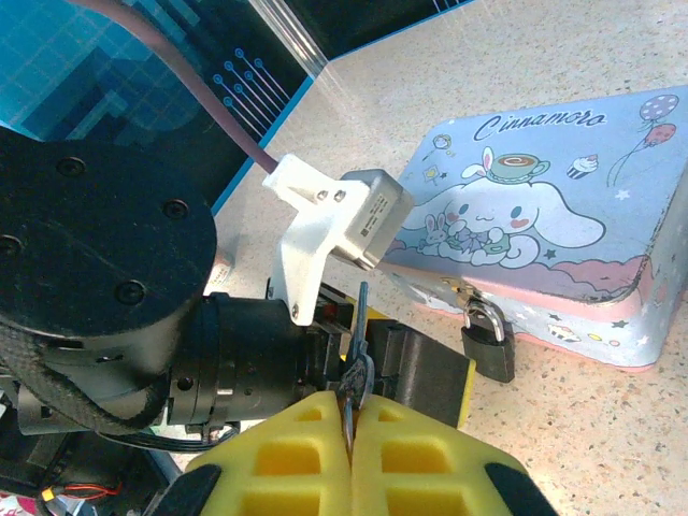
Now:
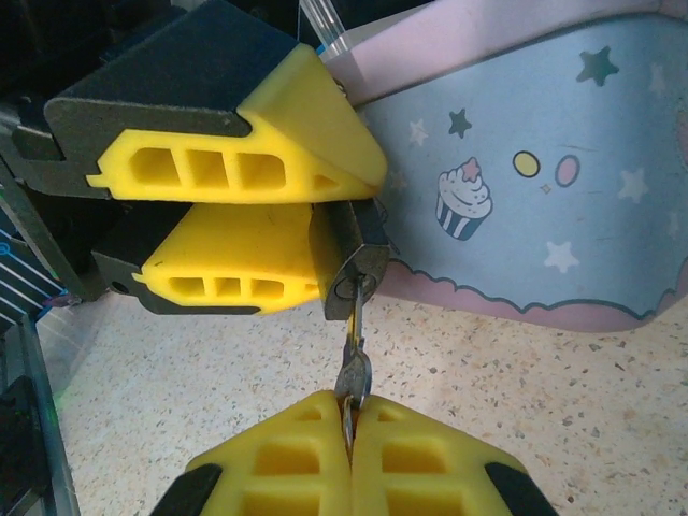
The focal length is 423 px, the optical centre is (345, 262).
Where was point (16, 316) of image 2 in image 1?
hidden
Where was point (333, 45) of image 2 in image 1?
[319, 76]
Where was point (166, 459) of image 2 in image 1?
hidden
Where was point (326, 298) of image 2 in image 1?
moved
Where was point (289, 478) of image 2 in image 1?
on the gripper
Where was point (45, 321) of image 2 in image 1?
hidden
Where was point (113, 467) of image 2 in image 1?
hidden
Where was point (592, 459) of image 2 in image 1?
[561, 396]
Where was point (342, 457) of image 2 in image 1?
on the gripper
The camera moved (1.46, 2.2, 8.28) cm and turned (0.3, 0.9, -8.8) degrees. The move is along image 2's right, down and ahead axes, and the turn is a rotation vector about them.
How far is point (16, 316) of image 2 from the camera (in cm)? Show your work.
In image 1: hidden, so can't triangulate
Depth by eye ~ 61.5 cm
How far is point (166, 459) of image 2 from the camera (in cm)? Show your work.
In image 1: hidden, so can't triangulate
Depth by eye ~ 25.9 cm
